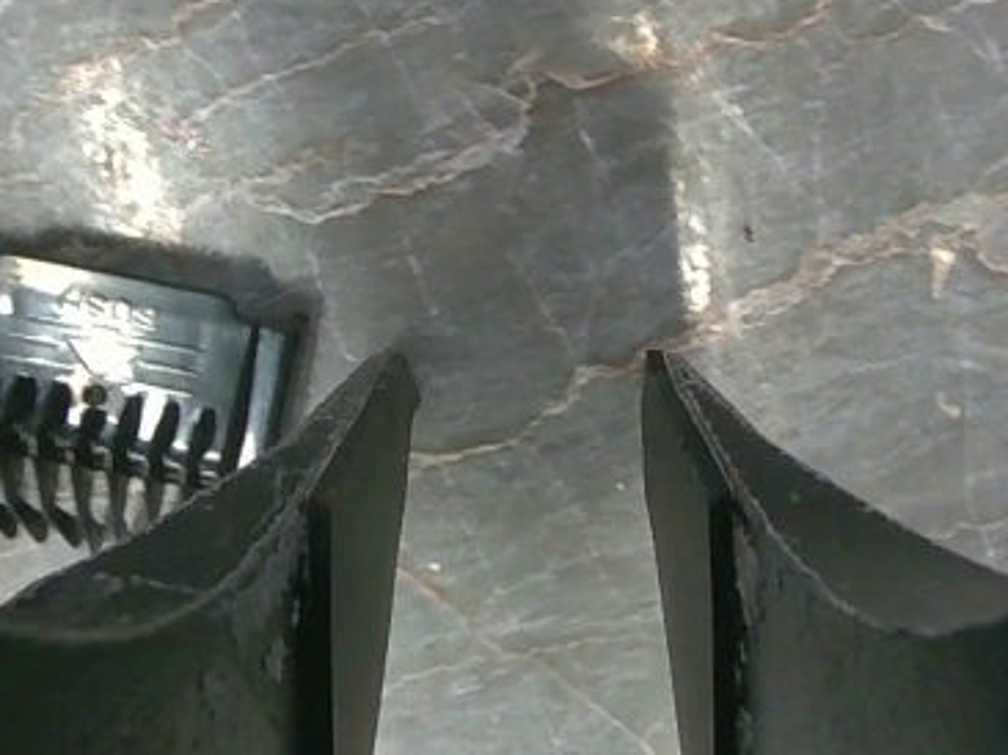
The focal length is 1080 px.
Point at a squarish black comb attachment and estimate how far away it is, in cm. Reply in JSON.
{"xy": [84, 398], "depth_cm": 14.8}
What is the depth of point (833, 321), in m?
0.154
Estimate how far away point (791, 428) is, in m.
0.157
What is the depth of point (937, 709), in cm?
4.7
